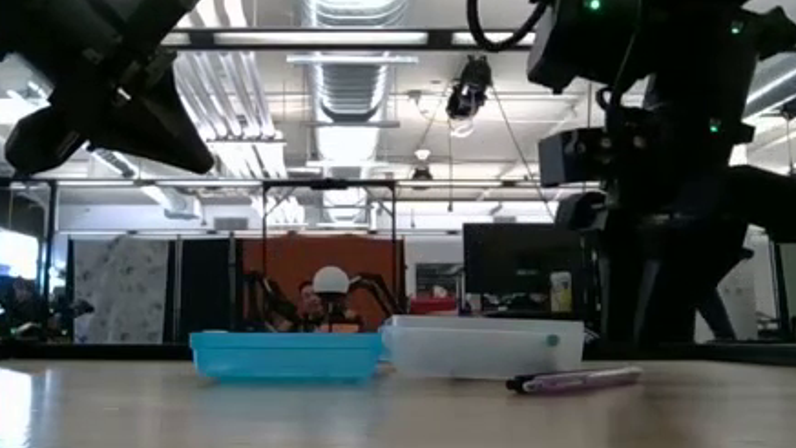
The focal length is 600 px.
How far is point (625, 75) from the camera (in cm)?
36.5
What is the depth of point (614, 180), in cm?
39.0
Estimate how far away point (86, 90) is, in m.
0.404
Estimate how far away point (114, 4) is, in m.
0.385
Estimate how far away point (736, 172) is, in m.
0.285
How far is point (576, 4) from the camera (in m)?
0.349
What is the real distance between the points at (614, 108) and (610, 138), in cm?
1.6
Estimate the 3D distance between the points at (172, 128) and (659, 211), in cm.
31.4
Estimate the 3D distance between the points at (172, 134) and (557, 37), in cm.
24.9
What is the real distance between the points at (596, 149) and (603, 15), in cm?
8.5
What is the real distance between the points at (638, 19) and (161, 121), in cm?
29.6
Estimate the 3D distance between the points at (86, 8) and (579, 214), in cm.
35.5
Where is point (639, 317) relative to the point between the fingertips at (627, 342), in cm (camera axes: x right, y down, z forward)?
-0.2, -1.8, -2.0
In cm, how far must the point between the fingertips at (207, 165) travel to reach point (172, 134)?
4.0
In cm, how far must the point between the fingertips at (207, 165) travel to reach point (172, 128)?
4.1
